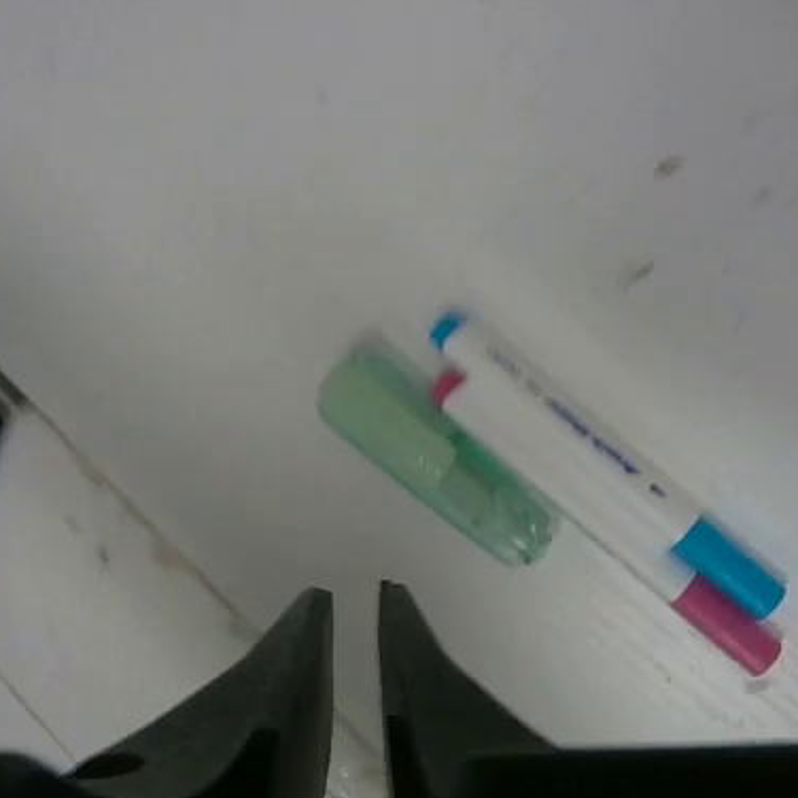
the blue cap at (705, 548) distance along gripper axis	5 cm
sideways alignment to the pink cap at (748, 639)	10 cm to the right
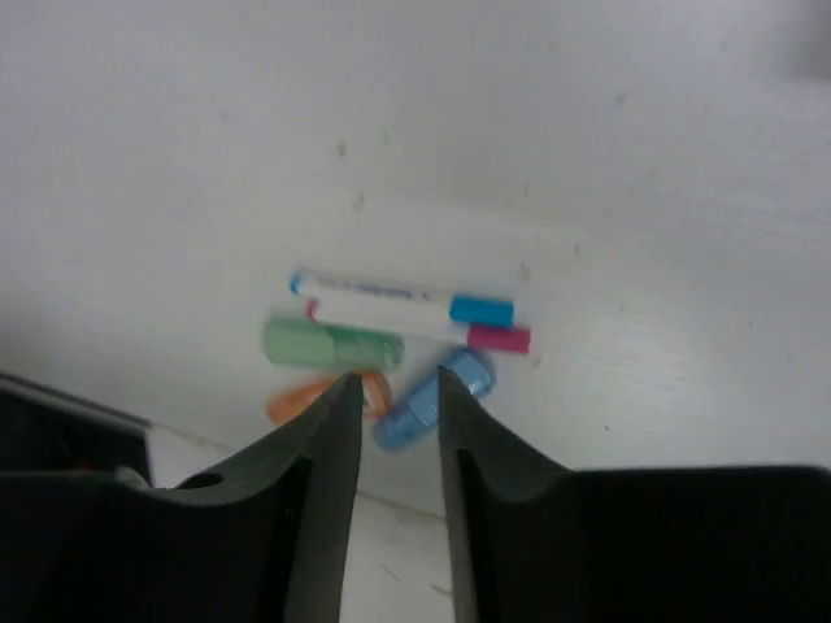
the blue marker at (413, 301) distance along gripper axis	9 cm
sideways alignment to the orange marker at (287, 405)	7 cm to the left
